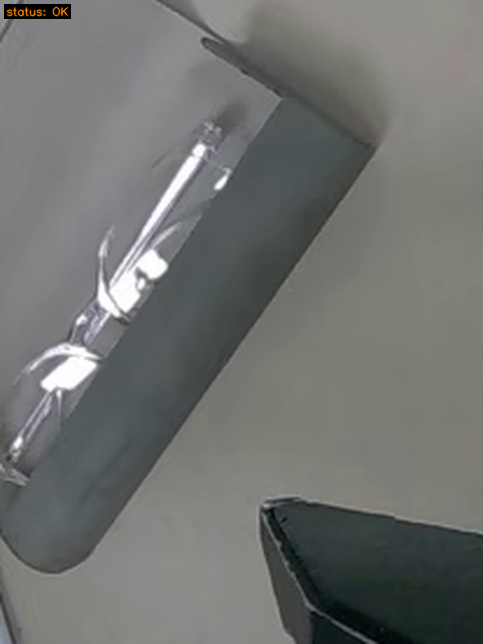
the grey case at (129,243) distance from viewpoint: 25.5 centimeters
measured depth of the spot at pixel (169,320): 22.9 centimeters
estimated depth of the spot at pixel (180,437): 24.3 centimeters
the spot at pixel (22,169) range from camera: 26.4 centimeters
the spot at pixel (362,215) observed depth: 22.0 centimeters
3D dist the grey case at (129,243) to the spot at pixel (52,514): 7.7 centimeters
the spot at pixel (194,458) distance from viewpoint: 23.9 centimeters
